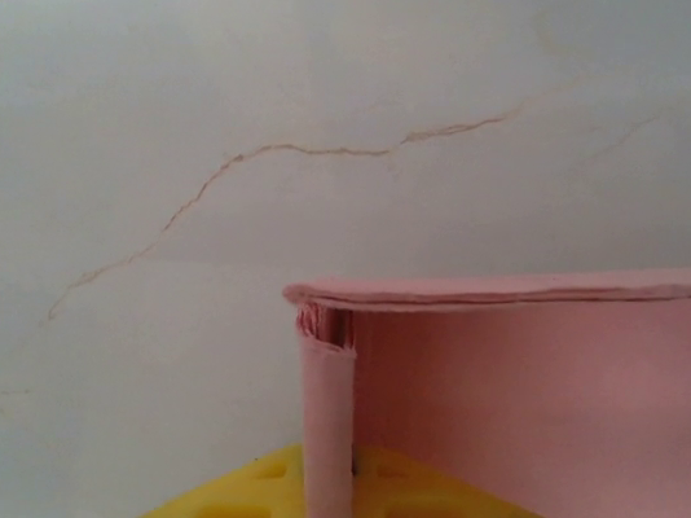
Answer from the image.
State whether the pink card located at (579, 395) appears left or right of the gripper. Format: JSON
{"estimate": "right"}

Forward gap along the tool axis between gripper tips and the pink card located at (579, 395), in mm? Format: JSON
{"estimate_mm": 18}

